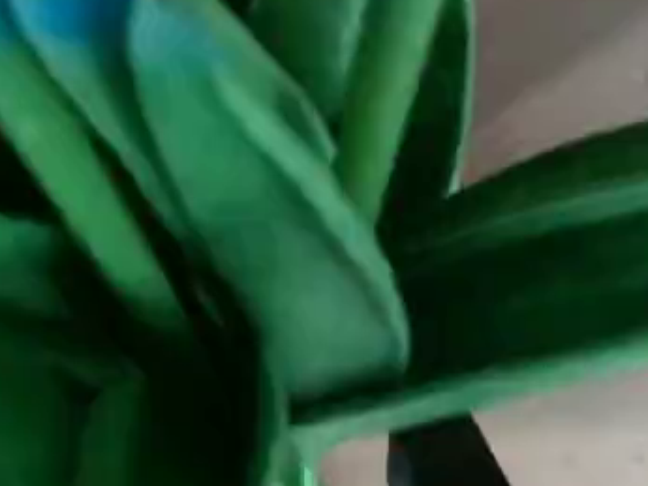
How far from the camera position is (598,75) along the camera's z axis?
0.382 feet

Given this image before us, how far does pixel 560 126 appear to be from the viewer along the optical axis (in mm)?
126

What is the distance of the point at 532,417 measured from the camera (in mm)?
185

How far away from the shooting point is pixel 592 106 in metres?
0.120

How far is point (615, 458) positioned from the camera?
0.198 m

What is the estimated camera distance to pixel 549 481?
20.6cm

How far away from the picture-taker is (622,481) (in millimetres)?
206
